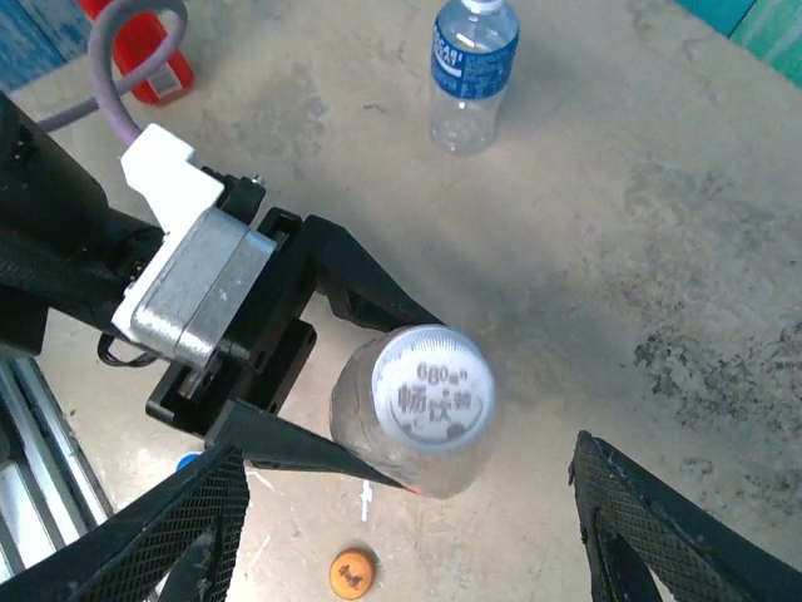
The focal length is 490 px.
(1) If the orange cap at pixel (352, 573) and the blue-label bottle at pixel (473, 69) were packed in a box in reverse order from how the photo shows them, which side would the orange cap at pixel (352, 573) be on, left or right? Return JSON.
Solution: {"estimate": "right"}
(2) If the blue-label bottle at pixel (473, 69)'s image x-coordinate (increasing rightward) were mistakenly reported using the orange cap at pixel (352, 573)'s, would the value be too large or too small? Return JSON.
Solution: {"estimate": "too small"}
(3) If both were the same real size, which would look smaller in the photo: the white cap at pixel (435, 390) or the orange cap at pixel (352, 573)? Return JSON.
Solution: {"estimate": "the orange cap"}
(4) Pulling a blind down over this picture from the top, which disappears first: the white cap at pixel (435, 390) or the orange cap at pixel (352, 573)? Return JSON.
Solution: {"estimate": "the white cap"}
